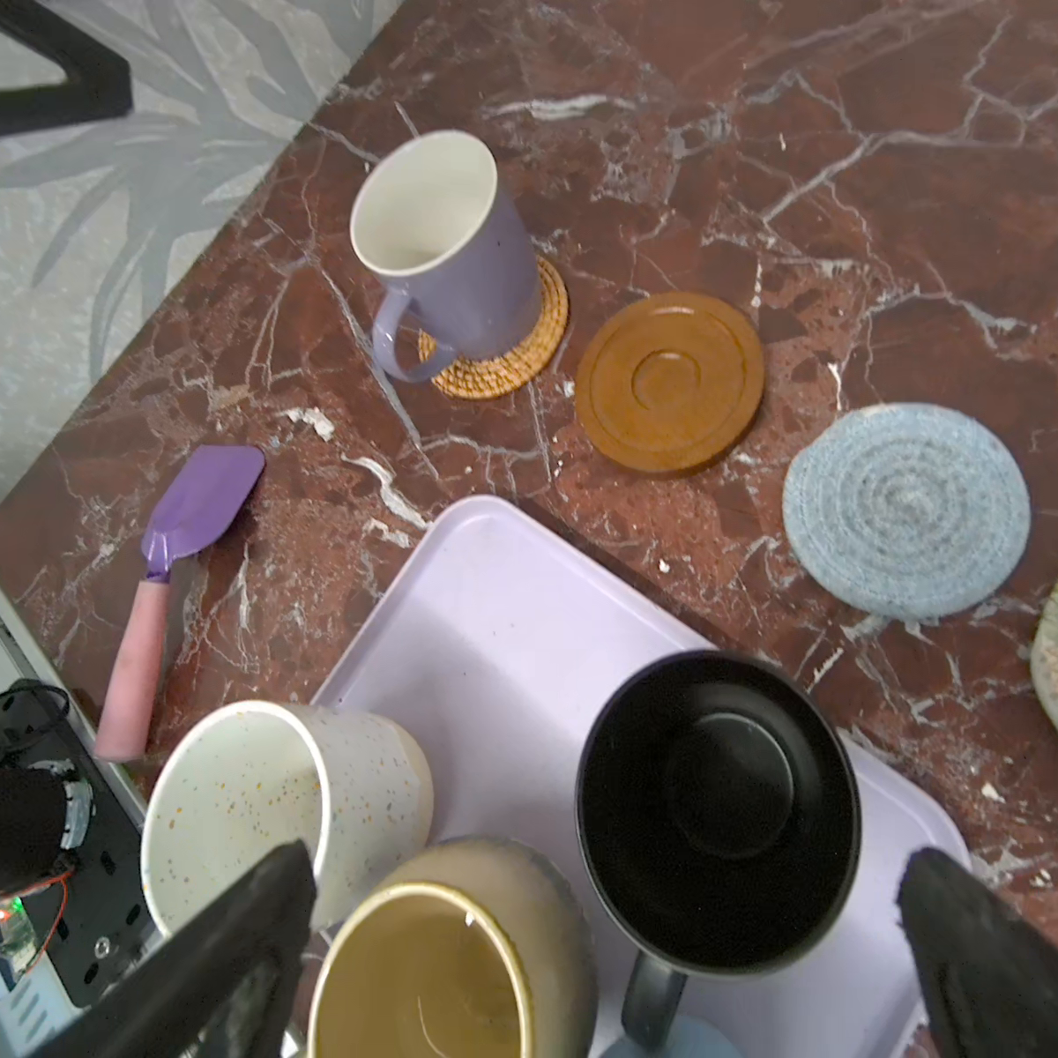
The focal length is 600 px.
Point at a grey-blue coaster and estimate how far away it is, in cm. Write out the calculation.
Location: (905, 487)
Edges: (906, 404), (906, 619)
Span in pixels = 619 - 404 = 215 px
True span ≈ 10.4 cm
Distance from the camera = focal length * true span / span in pixels = 600 * 10.4 / 215 = 29.0 cm
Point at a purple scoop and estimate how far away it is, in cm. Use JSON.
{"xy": [199, 504], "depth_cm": 39.6}
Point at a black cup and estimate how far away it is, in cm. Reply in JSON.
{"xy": [717, 777], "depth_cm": 27.6}
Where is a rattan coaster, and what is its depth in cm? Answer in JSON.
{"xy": [475, 380], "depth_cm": 38.6}
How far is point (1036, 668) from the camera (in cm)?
25.8
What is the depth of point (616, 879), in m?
0.199
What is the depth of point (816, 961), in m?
0.252
